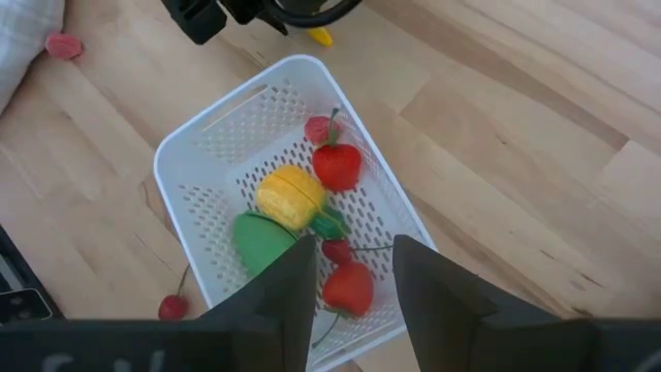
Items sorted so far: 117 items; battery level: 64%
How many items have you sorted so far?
I have sorted 117 items so far.
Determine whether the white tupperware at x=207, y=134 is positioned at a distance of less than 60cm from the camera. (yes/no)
Yes
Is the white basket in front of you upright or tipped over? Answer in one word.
Upright
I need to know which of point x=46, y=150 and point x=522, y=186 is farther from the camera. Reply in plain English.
Point x=46, y=150 is further away.
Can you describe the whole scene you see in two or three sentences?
I'm looking down at a light wooden surface with a white perforated basket holding red, yellow and green toy produce. A few more small items lie outside the basket, including a red cherry-like piece with a stem and a pinkish-red one near some white fabric. My dark gripper fingers are at the bottom, and some black equipment is visible at the top.
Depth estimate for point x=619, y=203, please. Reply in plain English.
25.5cm.
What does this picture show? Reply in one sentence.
My dark gripper is reaching over a white perforated basket of toy fruit and vegetables on a wooden surface.
